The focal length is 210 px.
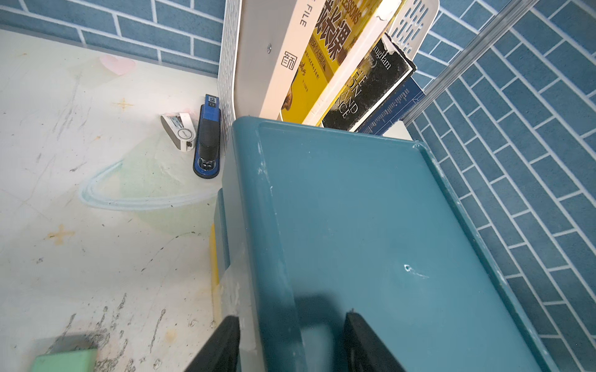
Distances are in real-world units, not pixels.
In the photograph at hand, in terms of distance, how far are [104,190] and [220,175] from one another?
0.156 meters

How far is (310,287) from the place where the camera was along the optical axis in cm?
9.6

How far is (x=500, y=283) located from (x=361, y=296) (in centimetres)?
12.0

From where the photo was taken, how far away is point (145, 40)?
1.359 feet

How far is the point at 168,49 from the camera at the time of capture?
1.428ft

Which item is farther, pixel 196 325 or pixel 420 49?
pixel 420 49

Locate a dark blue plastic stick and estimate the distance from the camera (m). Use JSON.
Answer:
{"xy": [208, 138], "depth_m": 0.332}

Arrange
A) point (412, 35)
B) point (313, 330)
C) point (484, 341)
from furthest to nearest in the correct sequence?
point (412, 35) → point (484, 341) → point (313, 330)

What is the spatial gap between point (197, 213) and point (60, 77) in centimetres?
30.5

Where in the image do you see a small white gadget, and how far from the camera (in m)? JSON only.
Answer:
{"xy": [178, 130], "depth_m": 0.342}

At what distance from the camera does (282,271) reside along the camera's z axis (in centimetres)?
8.9

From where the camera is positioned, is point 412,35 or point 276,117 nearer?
point 276,117

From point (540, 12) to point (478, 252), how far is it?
0.688 meters

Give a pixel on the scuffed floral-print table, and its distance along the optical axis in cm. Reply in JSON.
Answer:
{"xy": [64, 242], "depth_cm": 24.6}

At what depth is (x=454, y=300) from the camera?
130 mm

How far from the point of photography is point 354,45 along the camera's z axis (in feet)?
0.893

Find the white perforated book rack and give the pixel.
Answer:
(229, 65)

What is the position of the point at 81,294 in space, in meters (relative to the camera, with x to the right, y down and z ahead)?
(-0.236, 0.101, 0.233)

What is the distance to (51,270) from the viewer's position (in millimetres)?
232

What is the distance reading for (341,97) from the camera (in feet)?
1.307

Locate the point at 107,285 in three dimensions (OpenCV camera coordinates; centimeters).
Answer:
(-21.7, 9.7, 24.4)
